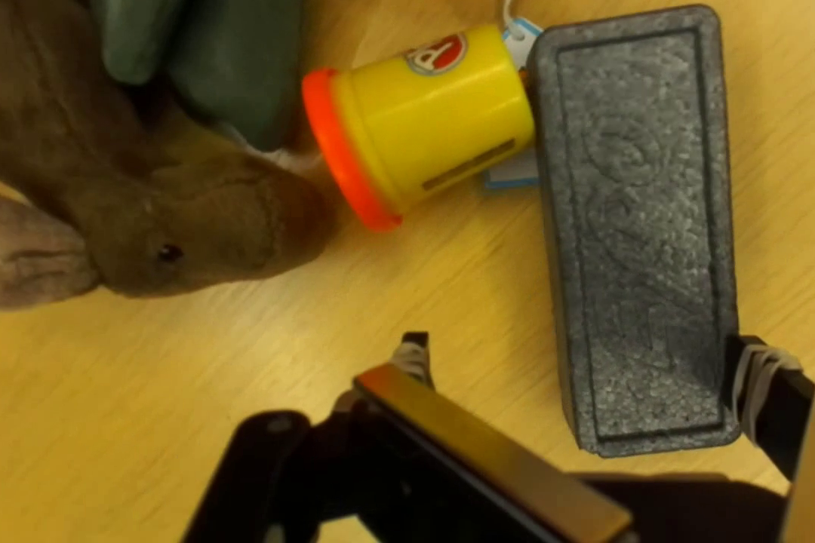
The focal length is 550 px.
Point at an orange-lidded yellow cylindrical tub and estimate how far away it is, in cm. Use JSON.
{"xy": [447, 117], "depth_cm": 14.5}
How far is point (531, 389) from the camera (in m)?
0.20
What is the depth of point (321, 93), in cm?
14.4
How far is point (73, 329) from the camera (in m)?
0.22
